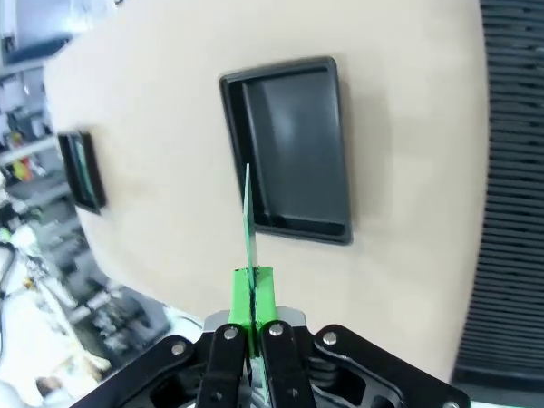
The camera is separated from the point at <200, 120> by 42 centimeters.
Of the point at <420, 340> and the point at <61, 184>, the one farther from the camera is the point at <61, 184>.
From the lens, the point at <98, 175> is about 64 centimeters away.
